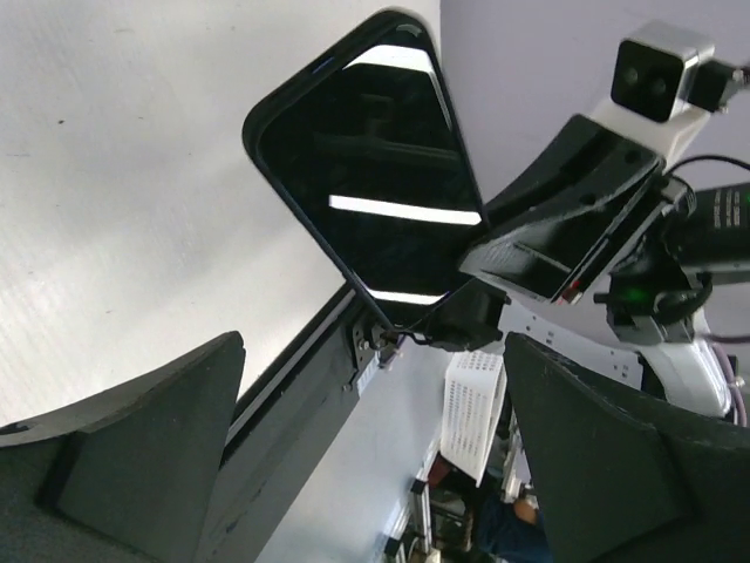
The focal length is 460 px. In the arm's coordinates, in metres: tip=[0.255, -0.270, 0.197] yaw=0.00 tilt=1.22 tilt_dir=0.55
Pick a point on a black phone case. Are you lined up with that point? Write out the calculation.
Black phone case: pixel (381, 22)
Where the gripper would land if lowered vertically: (24, 271)
Error right in the image ≈ 0.032 m
Error up in the image ≈ 0.096 m
Image right, in the arm's axes = (cos(yaw), sin(yaw)) = (cos(0.00), sin(0.00)) = (1.000, 0.000)
Image up, in the arm's axes = (-sin(yaw), cos(yaw)) = (0.000, 1.000)
Move = error right × image right + error up × image up = 0.032 × (1.000, 0.000) + 0.096 × (0.000, 1.000) = (0.032, 0.096) m
Target = tip + move = (0.255, -0.270) + (0.032, 0.096) = (0.287, -0.174) m
Length of the move = √(0.032² + 0.096²) = 0.101 m
Lined up (within 0.02 m)? 0.101 ≥ 0.02, so no
